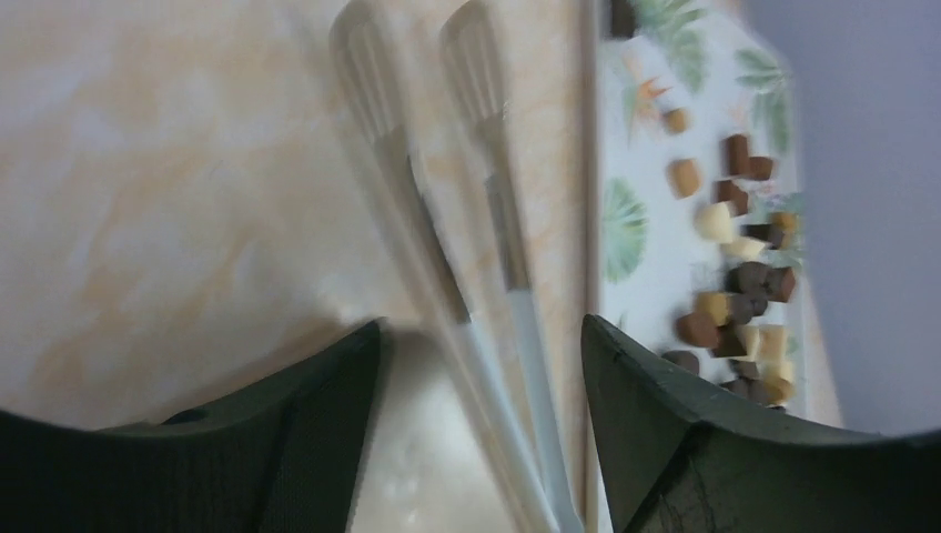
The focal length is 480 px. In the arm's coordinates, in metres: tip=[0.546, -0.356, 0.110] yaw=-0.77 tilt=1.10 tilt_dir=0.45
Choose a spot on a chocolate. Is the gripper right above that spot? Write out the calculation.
Chocolate: pixel (697, 332)
Where the gripper would land: (371, 327)
Offset right in the picture ≈ 0.242 m
Offset up in the picture ≈ -0.004 m
Picture right, in the arm's axes = (cos(yaw), sin(yaw)) = (cos(-0.77), sin(-0.77)) = (0.718, -0.696)
Picture up, in the arm's axes = (-sin(yaw), cos(yaw)) = (0.696, 0.718)
Move = offset right * picture right + offset up * picture up = 0.242 * (0.718, -0.696) + (-0.004) * (0.696, 0.718) = (0.171, -0.171) m
Target = tip + move = (0.546, -0.356) + (0.171, -0.171) = (0.717, -0.527) m
Distance to move = sqrt(0.171^2 + (-0.171)^2) = 0.242 m
Lined up (within 0.02 m)? 0.242 >= 0.02, so no
